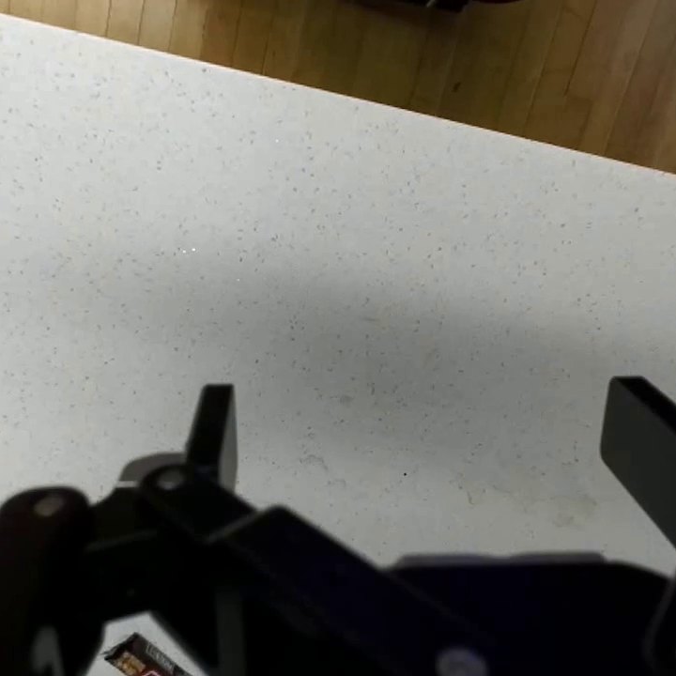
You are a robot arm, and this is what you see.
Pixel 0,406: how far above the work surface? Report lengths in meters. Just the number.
0.000
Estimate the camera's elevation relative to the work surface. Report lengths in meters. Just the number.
0.518
